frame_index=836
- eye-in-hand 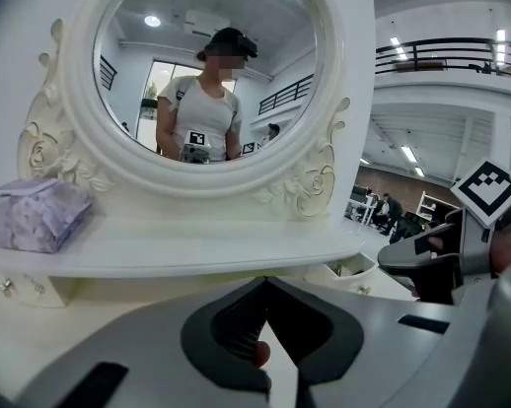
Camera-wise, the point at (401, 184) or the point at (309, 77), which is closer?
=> the point at (309, 77)
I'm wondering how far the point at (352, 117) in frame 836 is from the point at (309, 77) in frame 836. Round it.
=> roughly 4.23 m
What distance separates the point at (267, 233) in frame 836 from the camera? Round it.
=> roughly 0.27 m
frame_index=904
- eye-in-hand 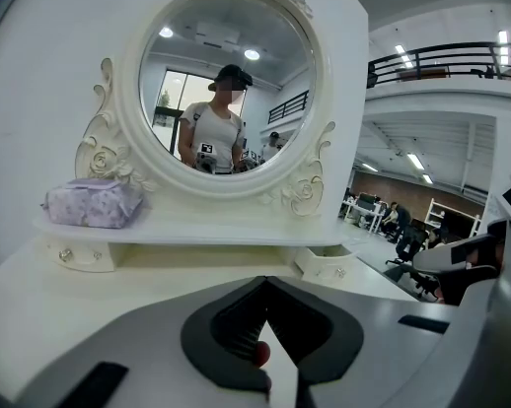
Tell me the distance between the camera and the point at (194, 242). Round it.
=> roughly 0.24 m
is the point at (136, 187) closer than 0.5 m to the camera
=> yes
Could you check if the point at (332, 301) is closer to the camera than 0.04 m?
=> no
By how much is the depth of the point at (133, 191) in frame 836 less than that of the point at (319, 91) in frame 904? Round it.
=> 0.15 m
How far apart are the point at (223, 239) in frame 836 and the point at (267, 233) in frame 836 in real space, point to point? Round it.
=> roughly 0.09 m
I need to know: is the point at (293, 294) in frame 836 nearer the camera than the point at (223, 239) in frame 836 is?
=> yes
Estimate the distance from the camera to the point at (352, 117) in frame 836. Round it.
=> roughly 0.34 m
